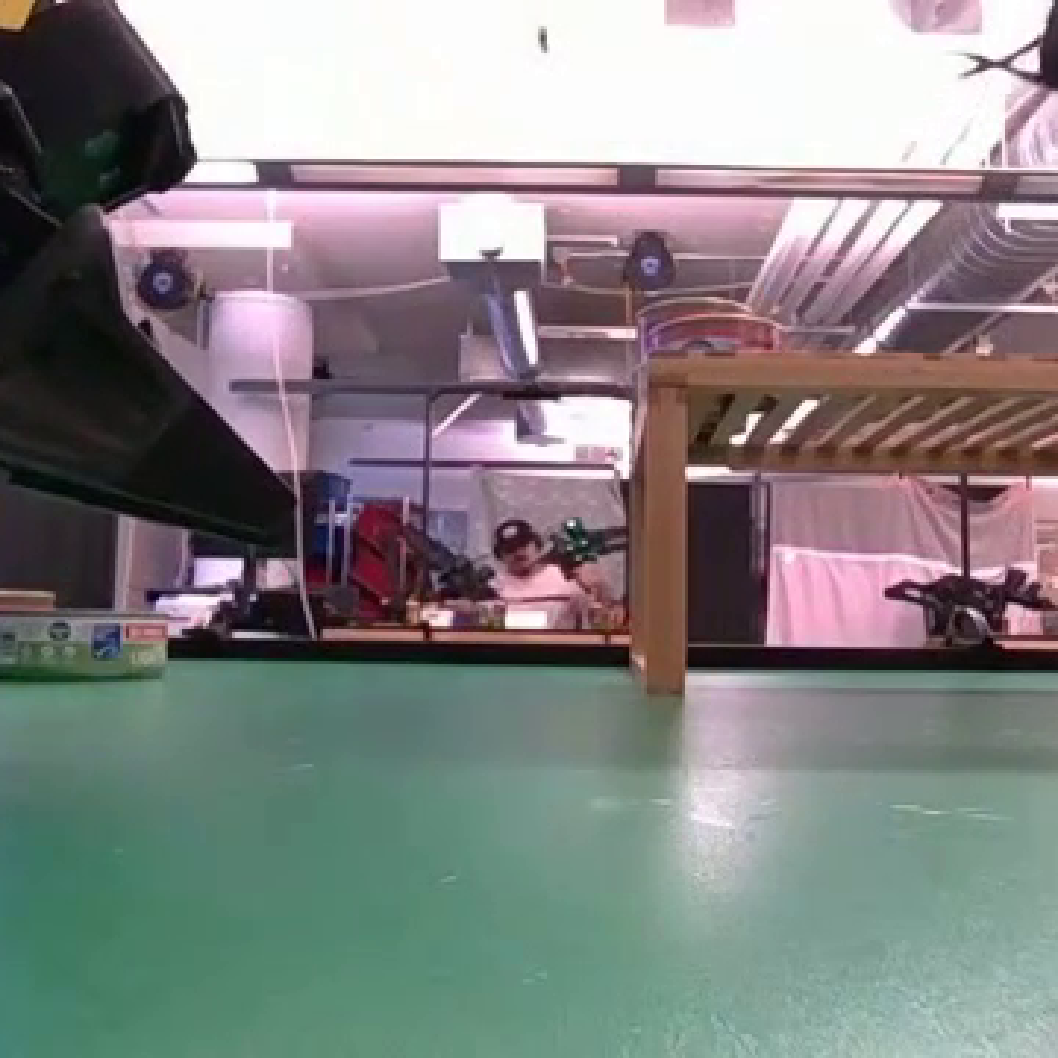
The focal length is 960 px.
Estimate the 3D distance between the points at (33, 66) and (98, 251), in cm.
5.9
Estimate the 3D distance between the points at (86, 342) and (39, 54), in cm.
7.4
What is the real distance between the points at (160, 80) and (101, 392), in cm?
8.3
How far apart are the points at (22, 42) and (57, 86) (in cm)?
1.3
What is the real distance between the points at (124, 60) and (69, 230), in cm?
6.4
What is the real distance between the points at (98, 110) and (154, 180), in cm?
4.6
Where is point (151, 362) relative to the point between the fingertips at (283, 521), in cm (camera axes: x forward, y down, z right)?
-3.8, -3.6, -1.8
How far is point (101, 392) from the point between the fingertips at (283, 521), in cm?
5.6
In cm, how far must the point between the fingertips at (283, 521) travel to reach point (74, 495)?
6.0
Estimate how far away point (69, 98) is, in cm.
23.1
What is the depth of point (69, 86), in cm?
23.1
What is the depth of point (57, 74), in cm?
23.0
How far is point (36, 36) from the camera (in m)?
0.230
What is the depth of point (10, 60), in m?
0.228
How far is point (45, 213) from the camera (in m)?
0.258
